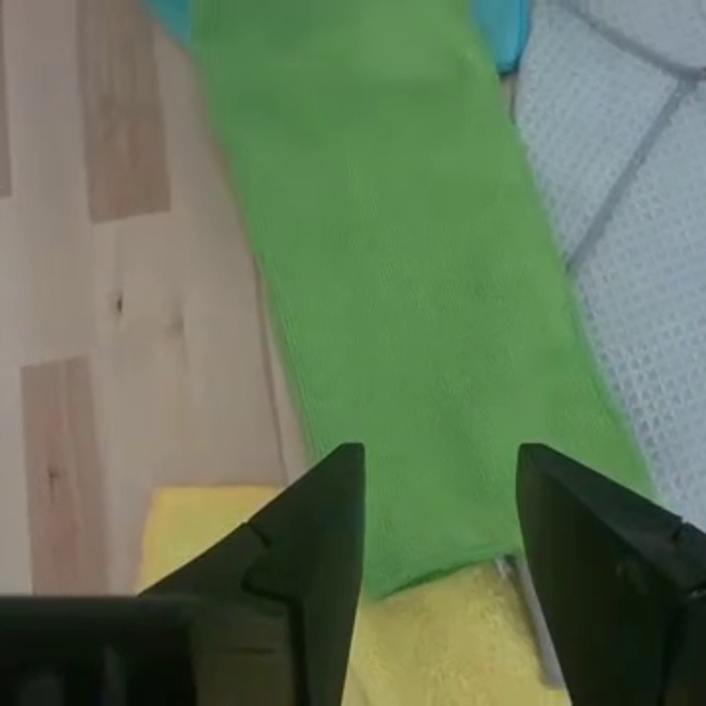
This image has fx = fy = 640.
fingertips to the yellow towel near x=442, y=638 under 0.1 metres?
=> No.
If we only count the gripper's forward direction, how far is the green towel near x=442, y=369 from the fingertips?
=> 181 millimetres.
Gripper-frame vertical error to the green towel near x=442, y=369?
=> Down: 55 millimetres.
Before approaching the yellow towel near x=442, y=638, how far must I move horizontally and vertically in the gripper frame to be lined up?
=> Right: 17 millimetres; down: 166 millimetres.
